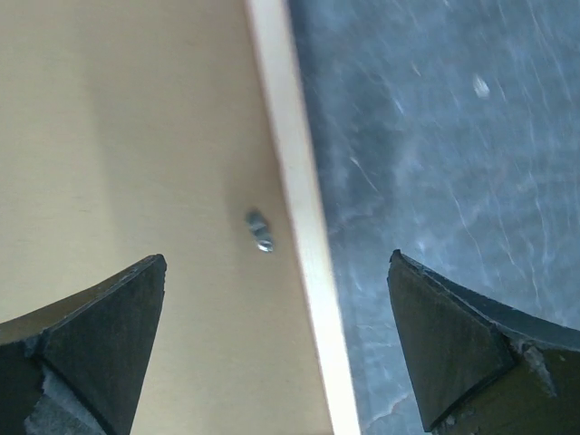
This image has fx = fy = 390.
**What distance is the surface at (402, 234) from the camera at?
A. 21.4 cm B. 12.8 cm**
A

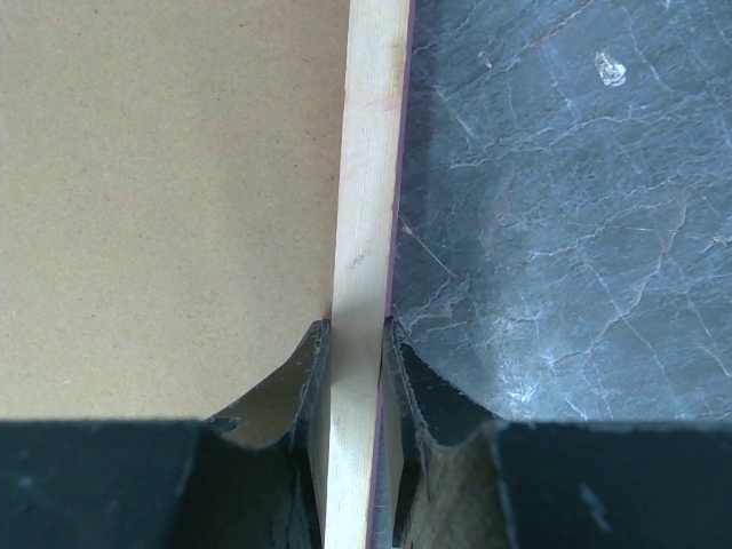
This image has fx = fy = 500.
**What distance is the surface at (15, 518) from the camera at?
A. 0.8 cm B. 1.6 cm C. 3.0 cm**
C

